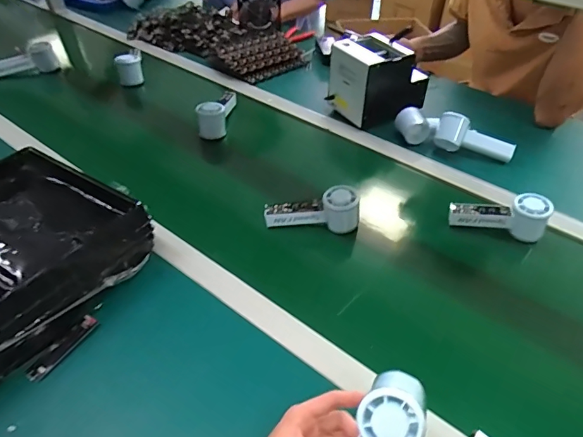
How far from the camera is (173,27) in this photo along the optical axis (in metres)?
1.193

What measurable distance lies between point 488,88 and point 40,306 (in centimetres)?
108.1

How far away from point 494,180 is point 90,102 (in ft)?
3.805

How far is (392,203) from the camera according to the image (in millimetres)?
1222

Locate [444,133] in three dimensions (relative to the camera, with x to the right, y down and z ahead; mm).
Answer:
(299, -167, 847)

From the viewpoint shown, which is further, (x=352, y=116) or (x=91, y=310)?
(x=352, y=116)

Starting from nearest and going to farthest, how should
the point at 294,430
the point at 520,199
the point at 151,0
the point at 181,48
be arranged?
1. the point at 294,430
2. the point at 520,199
3. the point at 181,48
4. the point at 151,0

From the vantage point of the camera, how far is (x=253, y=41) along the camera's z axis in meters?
1.132

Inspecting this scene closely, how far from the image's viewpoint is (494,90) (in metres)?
1.102

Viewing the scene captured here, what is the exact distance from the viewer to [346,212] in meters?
0.702

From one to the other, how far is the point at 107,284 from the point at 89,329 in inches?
2.38

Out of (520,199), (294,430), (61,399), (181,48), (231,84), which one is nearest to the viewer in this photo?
(294,430)

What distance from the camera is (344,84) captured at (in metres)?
0.911

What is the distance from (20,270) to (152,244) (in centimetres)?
16.3

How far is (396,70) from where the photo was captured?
34.35 inches

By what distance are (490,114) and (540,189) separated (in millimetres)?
256

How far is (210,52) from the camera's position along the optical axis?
1143 millimetres

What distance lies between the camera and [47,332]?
574mm

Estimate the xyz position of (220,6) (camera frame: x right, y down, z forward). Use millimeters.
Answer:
(-216, -653, 1362)

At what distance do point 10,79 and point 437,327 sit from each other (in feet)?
3.841

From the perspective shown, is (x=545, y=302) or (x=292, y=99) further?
(x=292, y=99)

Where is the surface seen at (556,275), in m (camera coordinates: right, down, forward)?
(0.431, 0.093, 0.695)
